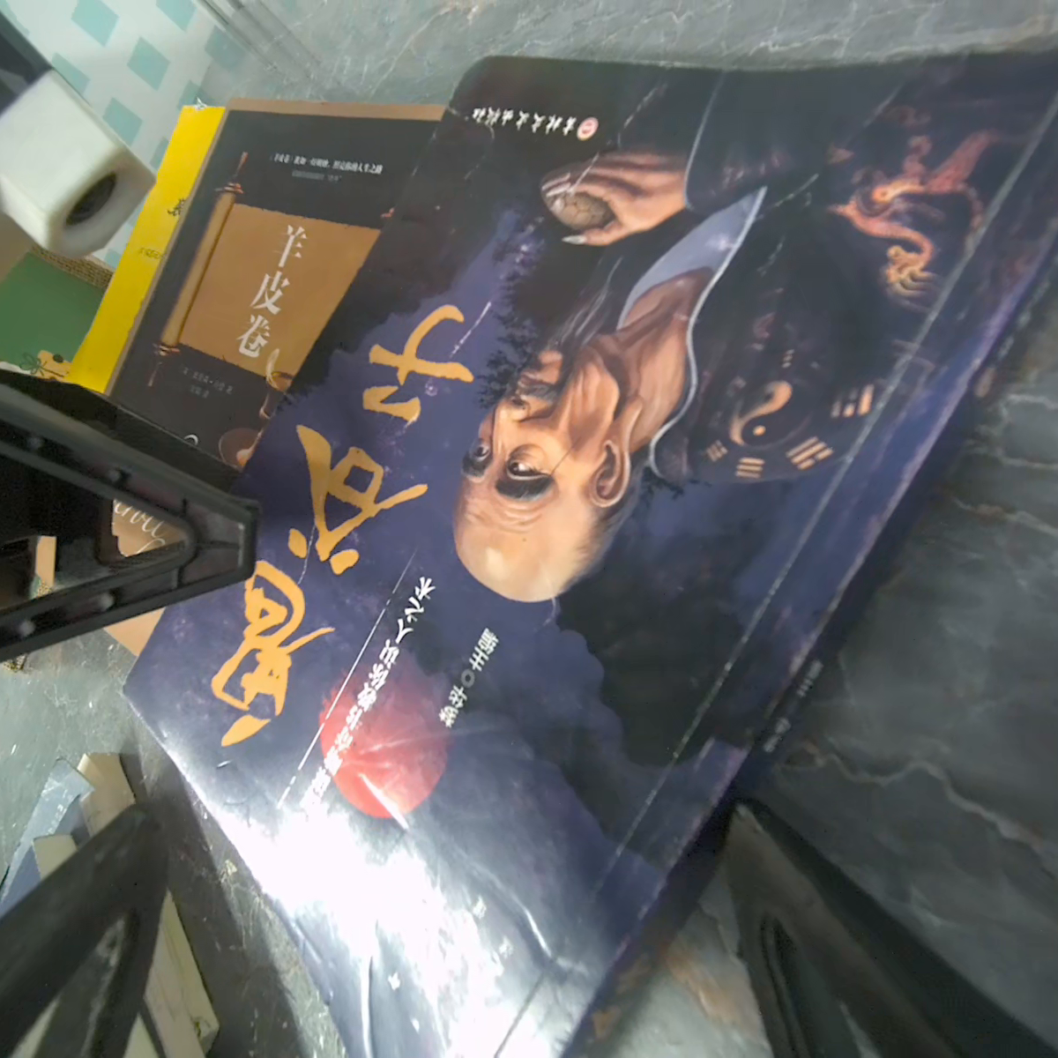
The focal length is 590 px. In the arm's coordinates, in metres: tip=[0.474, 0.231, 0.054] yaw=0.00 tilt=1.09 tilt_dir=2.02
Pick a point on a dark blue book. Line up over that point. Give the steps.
Dark blue book: pixel (646, 376)
Where the gripper would land: (516, 847)
Gap right in the image ≈ 0.037 m
Gap up in the image ≈ 0.079 m
Image right, in the arm's axes = (cos(yaw), sin(yaw)) = (cos(0.00), sin(0.00)) = (1.000, 0.000)
Image up, in the arm's axes = (-sin(yaw), cos(yaw)) = (0.000, 1.000)
Move = gap right * image right + gap up * image up = 0.037 * (1.000, 0.000) + 0.079 * (0.000, 1.000) = (0.037, 0.079) m
New position = tip + move = (0.474, 0.231) + (0.037, 0.079) = (0.511, 0.310) m
Distance to move = sqrt(0.037^2 + 0.079^2) = 0.087 m
Already lined up (within 0.02 m)? 0.087 >= 0.02, so no
